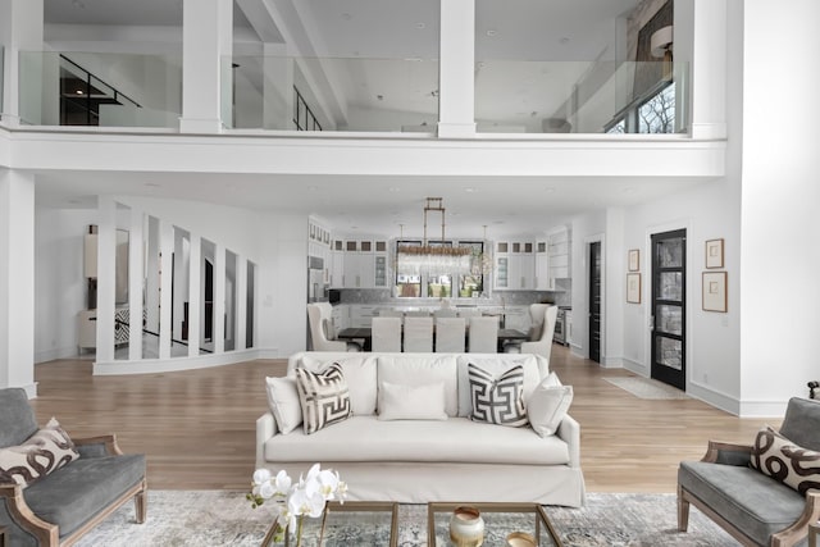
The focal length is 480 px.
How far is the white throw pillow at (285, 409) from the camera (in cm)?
296.3
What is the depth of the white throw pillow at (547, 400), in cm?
292.0
